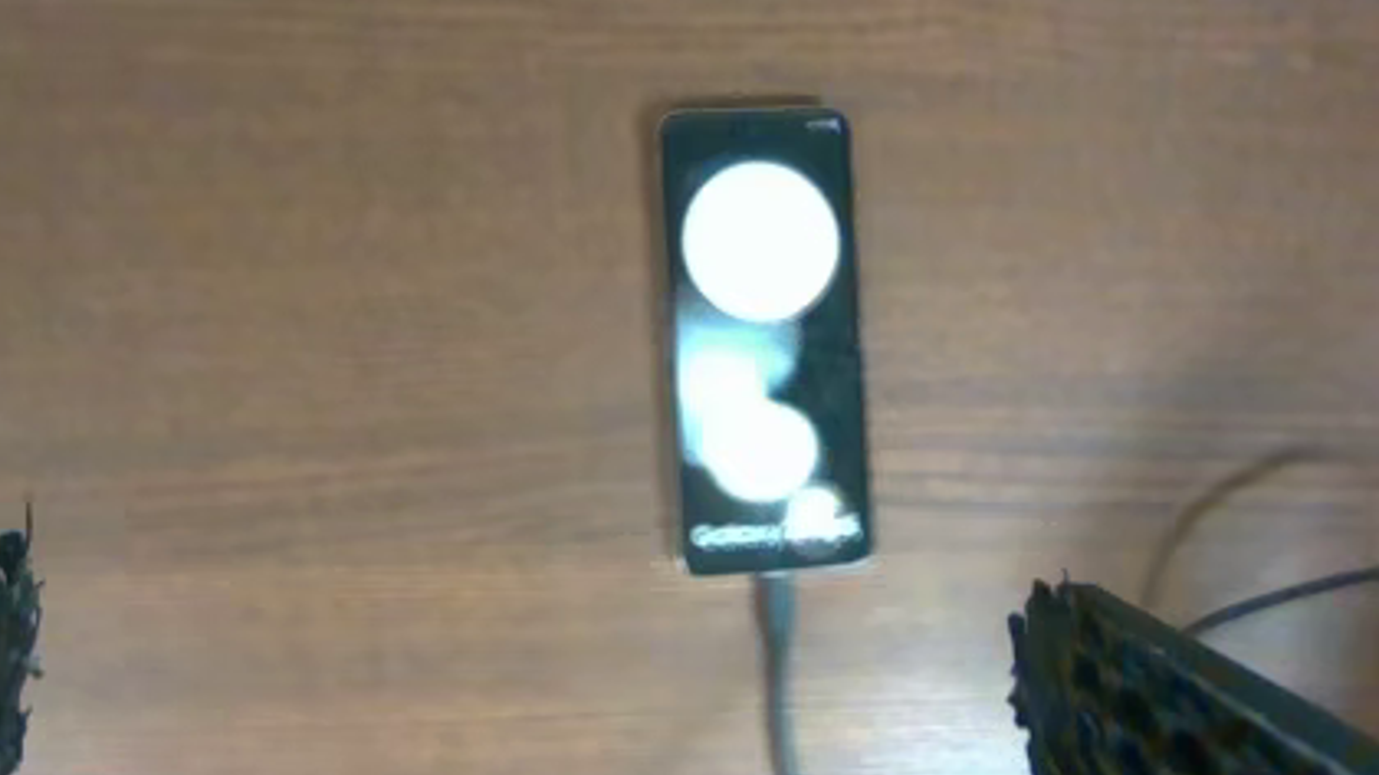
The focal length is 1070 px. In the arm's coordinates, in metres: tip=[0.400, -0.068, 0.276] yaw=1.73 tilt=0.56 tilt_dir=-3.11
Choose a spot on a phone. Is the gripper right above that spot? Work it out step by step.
Phone: pixel (766, 369)
Spot straight below the gripper: (481, 426)
Error right in the picture ≈ 0.102 m
Error up in the picture ≈ 0.021 m
Picture right, in the arm's axes = (cos(yaw), sin(yaw)) = (cos(1.73), sin(1.73)) = (-0.159, 0.987)
Picture up, in the arm's axes = (-sin(yaw), cos(yaw)) = (-0.987, -0.159)
Move = error right * picture right + error up * picture up = 0.102 * (-0.159, 0.987) + 0.021 * (-0.987, -0.159) = (-0.037, 0.097) m
Target = tip + move = (0.400, -0.068) + (-0.037, 0.097) = (0.363, 0.029) m
Length of the move = sqrt((-0.037)^2 + 0.097^2) = 0.104 m
Lined up (within 0.02 m)? 0.104 >= 0.02, so no
